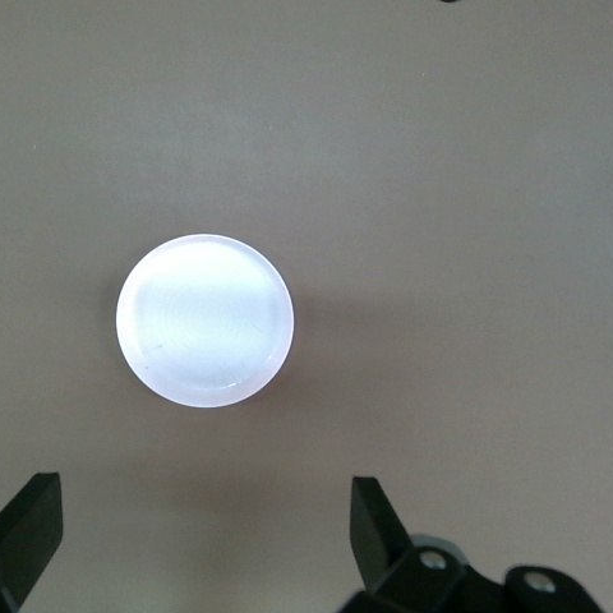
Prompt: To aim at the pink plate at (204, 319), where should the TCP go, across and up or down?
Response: 2.7 cm left, then 0.5 cm up

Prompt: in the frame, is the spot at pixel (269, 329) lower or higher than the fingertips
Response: higher

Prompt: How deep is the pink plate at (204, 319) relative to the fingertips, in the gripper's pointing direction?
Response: 37.0 cm

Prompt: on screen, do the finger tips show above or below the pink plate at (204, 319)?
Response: below

